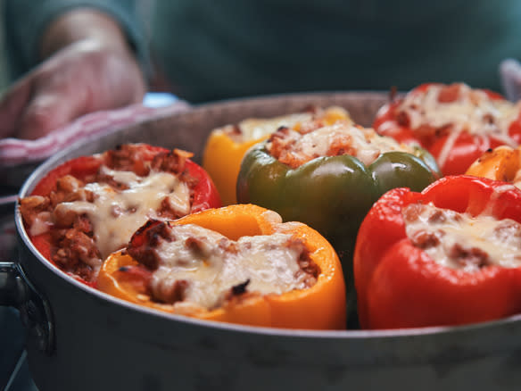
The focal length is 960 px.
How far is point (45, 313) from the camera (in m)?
0.375
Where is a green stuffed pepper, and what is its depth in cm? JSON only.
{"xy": [330, 177], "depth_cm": 42.2}
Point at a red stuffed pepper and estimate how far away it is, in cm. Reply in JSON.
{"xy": [458, 255], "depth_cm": 36.3}
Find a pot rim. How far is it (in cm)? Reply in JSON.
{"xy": [398, 332], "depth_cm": 32.3}
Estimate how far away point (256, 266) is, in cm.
37.7
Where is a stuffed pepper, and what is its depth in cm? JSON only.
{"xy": [231, 270], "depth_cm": 37.1}
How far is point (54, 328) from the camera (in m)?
0.374
